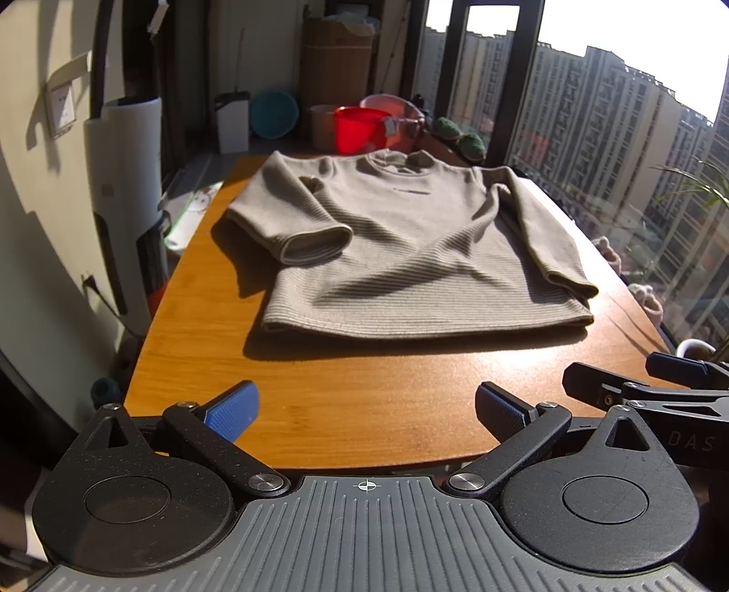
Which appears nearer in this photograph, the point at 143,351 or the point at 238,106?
the point at 143,351

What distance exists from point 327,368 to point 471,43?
6.827 ft

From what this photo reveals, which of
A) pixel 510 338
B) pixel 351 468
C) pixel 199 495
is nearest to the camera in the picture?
pixel 199 495

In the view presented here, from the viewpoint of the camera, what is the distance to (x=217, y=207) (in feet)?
1.411

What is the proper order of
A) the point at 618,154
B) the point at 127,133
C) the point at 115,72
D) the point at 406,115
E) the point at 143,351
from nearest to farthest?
the point at 143,351 → the point at 127,133 → the point at 115,72 → the point at 618,154 → the point at 406,115

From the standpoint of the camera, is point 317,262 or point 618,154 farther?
point 618,154

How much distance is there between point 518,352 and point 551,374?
39 millimetres

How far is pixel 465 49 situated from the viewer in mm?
1551

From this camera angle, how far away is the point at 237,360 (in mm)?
262

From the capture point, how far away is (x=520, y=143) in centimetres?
134.7

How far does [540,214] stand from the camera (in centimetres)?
44.9

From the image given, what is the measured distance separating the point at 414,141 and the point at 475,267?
192.6 centimetres

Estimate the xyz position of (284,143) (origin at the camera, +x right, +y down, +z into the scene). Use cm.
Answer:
(-54.6, -108.6, 210.0)

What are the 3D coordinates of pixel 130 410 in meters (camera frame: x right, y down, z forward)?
(-0.183, 0.084, 0.212)

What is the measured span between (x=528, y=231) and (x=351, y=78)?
2182 mm

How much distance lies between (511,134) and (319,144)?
1220 mm

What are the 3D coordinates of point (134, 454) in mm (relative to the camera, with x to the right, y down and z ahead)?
(-53, 35, 60)

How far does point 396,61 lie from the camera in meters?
2.185

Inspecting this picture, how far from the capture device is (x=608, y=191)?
0.950 m

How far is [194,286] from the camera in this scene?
317mm

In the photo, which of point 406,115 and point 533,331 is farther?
point 406,115

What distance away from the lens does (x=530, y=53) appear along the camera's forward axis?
1.064m

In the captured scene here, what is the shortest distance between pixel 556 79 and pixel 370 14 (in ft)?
5.535
